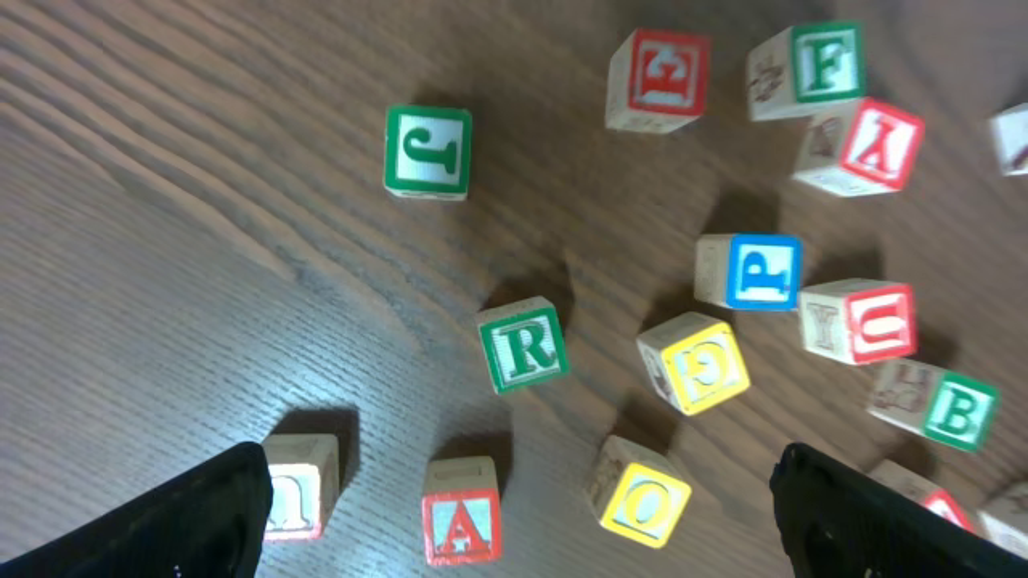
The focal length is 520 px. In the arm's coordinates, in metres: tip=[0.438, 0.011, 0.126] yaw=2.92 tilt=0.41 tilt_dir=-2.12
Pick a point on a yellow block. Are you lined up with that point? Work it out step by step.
Yellow block: at (693, 362)
Spot straight below the gripper: (472, 344)
Error right in the picture ≈ 0.084 m
Error up in the picture ≈ -0.001 m
Picture right, in the arm's axes = (cos(yaw), sin(yaw)) = (cos(2.92), sin(2.92)) = (-0.976, 0.220)
Picture up, in the arm's axes = (-sin(yaw), cos(yaw)) = (-0.220, -0.976)
Move = error right · picture right + error up · picture up = 0.084 · (-0.976, 0.220) + (-0.001) · (-0.220, -0.976) = (-0.082, 0.019) m
Target = tip + move = (0.438, 0.011) + (-0.082, 0.019) = (0.356, 0.030) m
Distance to move = √((-0.082)² + 0.019²) = 0.084 m
Lined up (within 0.02 m)? 0.084 ≥ 0.02, so no
